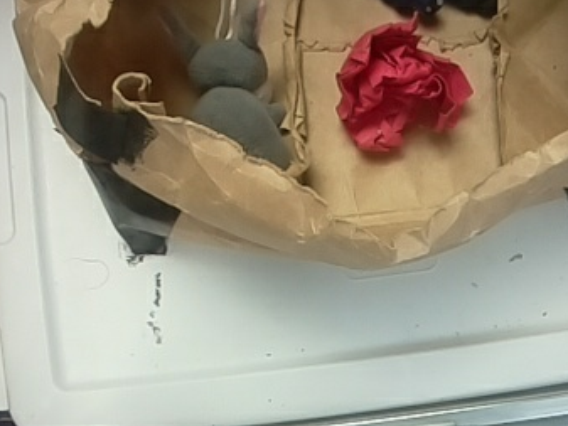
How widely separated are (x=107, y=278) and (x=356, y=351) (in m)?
0.127

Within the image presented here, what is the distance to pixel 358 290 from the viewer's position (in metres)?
0.260

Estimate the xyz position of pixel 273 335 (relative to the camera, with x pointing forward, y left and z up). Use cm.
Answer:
(26.2, 0.5, -5.8)

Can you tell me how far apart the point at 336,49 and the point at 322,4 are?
0.028 metres

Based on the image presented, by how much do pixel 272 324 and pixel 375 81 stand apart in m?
0.119

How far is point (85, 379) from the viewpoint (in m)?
0.270

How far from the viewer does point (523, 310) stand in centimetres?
24.9

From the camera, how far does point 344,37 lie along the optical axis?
0.983 ft

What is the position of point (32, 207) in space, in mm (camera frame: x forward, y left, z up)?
(289, 127, 3)

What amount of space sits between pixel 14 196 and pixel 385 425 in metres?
0.217

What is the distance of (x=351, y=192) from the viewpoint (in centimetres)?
26.3

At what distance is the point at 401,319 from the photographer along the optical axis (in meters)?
0.256

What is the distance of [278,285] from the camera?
26.5 cm

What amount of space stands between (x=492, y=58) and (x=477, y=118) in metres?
0.032

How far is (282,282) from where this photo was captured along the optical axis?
26.5 centimetres

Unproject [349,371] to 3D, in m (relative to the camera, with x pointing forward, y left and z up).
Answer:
(0.254, -0.030, -0.074)

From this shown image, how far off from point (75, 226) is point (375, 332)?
6.17 inches

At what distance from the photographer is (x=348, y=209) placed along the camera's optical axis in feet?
0.856
